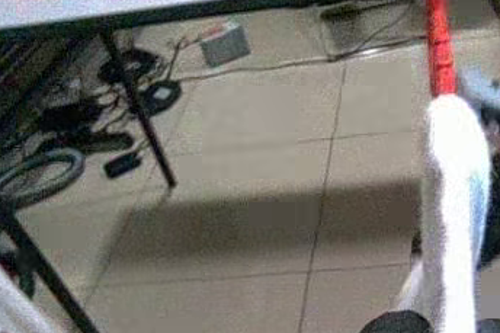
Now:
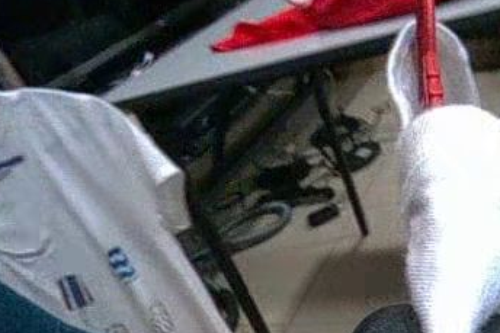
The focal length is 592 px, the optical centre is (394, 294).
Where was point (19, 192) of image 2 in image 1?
out of view
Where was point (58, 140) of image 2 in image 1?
out of view
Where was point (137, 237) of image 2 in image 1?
out of view
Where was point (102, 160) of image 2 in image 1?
out of view
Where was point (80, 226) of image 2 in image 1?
out of view
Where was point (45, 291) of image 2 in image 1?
out of view
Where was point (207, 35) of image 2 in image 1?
out of view
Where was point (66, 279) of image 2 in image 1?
out of view
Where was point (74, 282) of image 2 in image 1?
out of view
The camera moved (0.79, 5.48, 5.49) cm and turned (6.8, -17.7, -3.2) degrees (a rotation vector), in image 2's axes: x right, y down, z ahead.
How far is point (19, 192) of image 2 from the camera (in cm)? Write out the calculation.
In image 1: out of view, so can't triangulate
Estimated depth ≈ 69.6 cm
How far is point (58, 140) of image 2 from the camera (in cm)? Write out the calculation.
In image 1: out of view, so can't triangulate
Estimated depth ≈ 68.9 cm
